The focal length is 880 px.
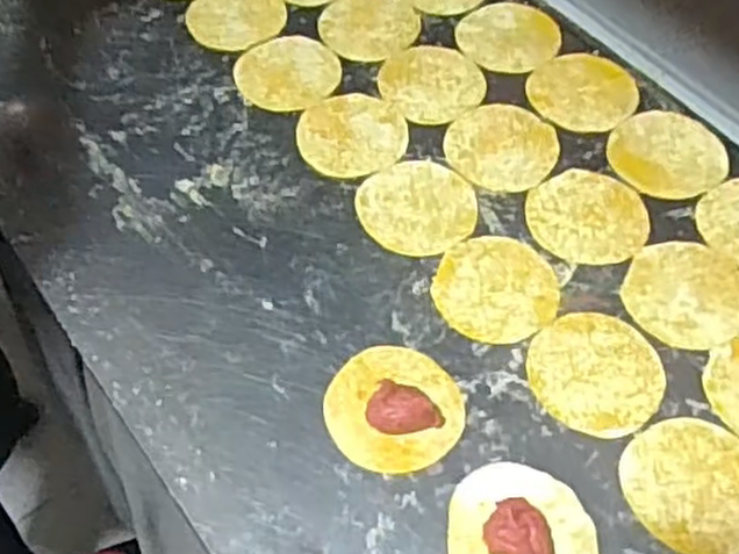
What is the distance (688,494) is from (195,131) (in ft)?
1.382

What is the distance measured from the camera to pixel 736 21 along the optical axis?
77.0cm

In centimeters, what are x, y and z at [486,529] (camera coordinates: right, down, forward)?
(6.5, 14.2, 50.5)

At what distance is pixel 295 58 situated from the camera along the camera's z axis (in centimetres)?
71.0

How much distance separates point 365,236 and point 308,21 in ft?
0.753

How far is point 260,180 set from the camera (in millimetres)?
643

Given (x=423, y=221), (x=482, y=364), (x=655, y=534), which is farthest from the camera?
(x=423, y=221)

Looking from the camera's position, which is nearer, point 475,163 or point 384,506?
point 384,506

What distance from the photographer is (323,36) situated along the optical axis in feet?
2.392

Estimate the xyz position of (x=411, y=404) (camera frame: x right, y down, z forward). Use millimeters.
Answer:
(25, 76, 529)

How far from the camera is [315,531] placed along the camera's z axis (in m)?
0.505

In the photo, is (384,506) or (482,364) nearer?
(384,506)

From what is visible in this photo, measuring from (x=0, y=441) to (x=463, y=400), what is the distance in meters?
0.540

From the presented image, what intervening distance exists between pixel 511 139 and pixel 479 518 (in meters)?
0.293

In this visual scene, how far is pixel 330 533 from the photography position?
506 millimetres

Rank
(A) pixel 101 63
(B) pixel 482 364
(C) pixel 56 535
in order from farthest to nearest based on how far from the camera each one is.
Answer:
1. (C) pixel 56 535
2. (A) pixel 101 63
3. (B) pixel 482 364

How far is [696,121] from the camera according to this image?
2.264 feet

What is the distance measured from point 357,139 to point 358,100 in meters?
0.040

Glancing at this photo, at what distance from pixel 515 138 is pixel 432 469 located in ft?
0.894

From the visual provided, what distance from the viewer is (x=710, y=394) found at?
566 mm

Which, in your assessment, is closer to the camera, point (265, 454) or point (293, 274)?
point (265, 454)

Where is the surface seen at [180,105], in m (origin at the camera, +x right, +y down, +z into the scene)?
(-0.150, -0.136, 0.683)

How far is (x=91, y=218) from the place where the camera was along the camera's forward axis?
613 mm
